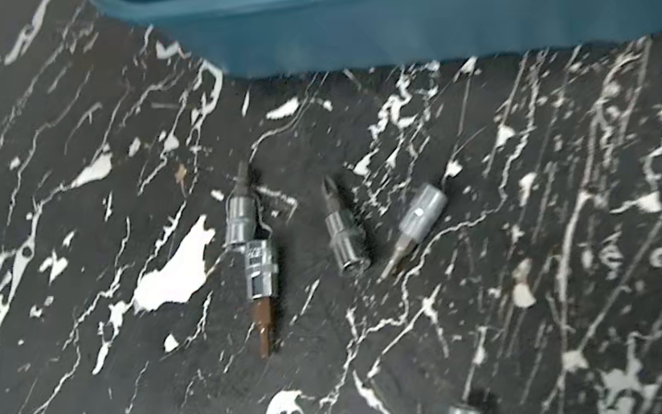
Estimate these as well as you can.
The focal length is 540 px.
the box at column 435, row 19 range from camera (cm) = 16.9
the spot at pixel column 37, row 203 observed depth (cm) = 28.9
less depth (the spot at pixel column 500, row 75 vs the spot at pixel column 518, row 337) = spot at pixel column 518, row 337
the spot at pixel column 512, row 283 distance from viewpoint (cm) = 17.3
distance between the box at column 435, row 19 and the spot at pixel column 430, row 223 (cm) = 6.5
